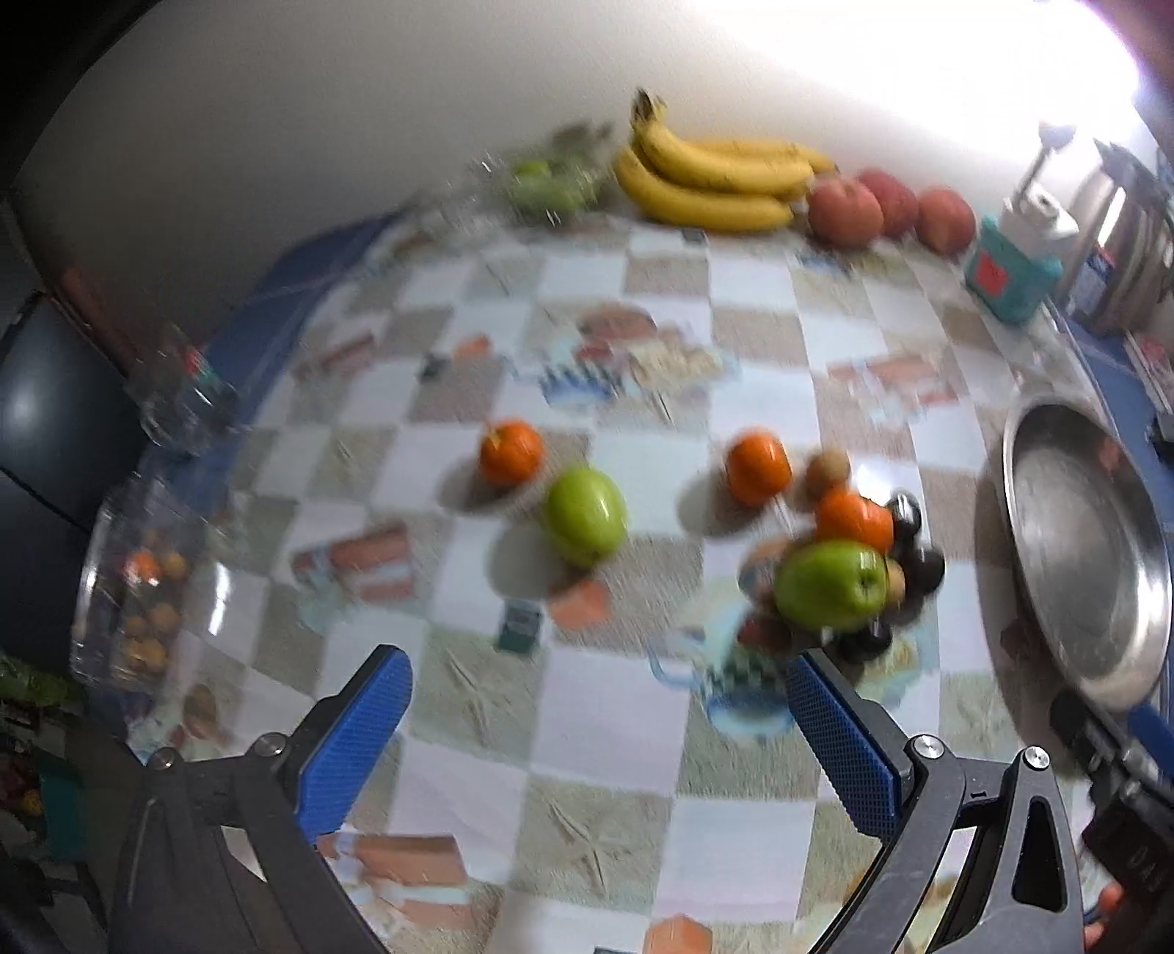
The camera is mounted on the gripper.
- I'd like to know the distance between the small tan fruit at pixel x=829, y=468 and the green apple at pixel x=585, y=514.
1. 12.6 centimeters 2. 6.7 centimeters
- 1. 12.6 centimeters
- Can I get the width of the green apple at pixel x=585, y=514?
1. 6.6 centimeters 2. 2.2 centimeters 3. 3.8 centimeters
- 3. 3.8 centimeters
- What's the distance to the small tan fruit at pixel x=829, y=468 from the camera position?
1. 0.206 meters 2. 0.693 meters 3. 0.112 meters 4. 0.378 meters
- 1. 0.206 meters
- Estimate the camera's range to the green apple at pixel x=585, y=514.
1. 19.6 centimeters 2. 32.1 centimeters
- 1. 19.6 centimeters
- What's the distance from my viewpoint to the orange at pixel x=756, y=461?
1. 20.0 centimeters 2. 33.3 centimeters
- 1. 20.0 centimeters
